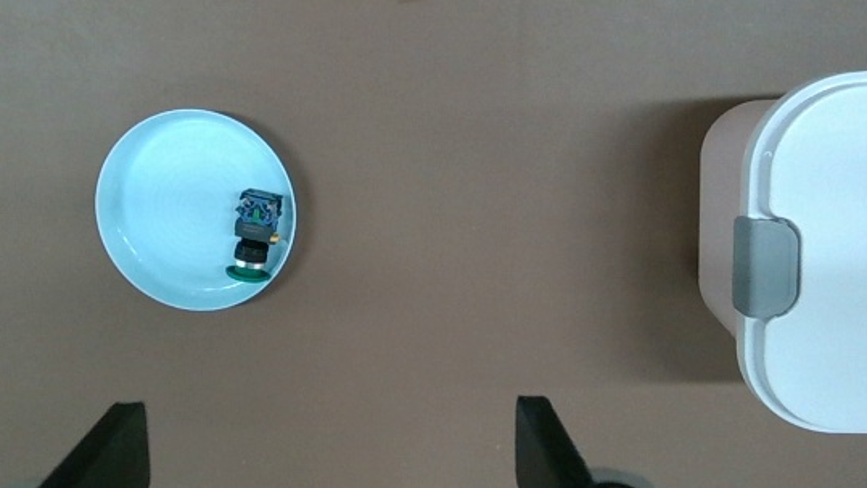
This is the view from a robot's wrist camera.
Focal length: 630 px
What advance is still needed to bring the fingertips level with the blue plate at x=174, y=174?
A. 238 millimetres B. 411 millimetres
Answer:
B. 411 millimetres
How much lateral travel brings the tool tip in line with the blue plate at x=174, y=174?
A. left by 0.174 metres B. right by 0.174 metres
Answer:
A. left by 0.174 metres
